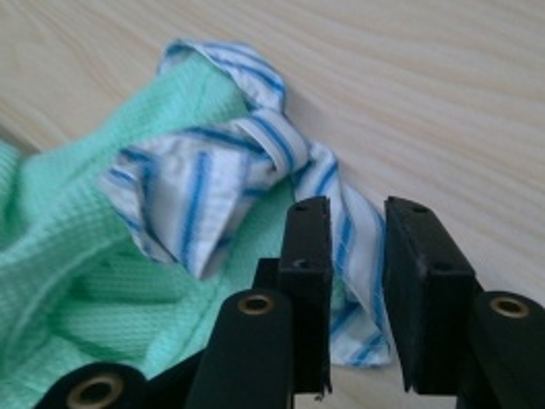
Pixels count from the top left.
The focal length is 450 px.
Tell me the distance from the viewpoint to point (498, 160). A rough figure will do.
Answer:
6 in
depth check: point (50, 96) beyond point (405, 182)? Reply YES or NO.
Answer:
YES
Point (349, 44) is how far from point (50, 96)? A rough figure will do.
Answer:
6 in
